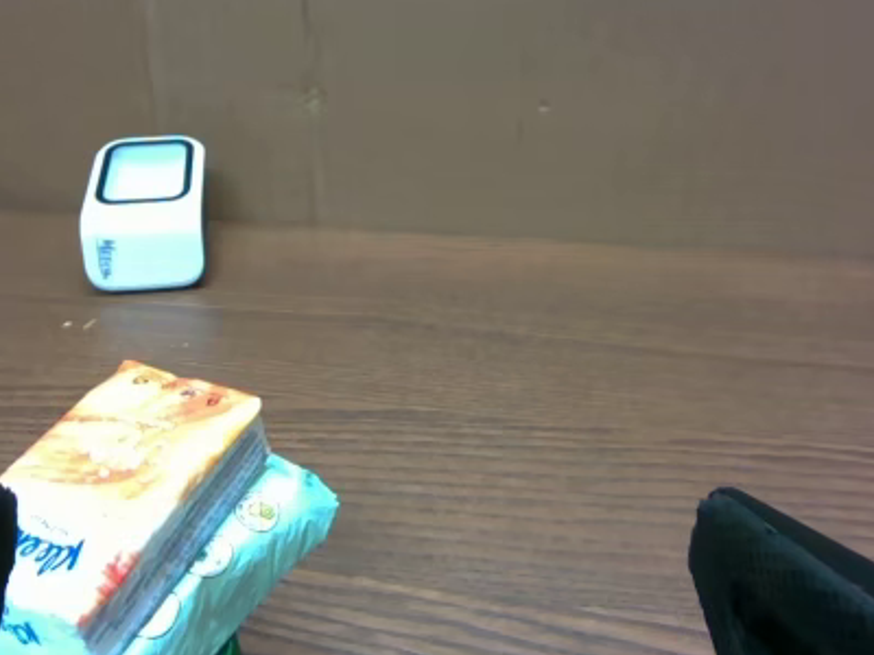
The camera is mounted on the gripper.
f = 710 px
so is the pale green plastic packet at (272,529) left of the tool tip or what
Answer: Yep.
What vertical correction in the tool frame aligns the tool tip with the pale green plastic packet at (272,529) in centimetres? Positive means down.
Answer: 7.8
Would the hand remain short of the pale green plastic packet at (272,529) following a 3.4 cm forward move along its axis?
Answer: Yep.
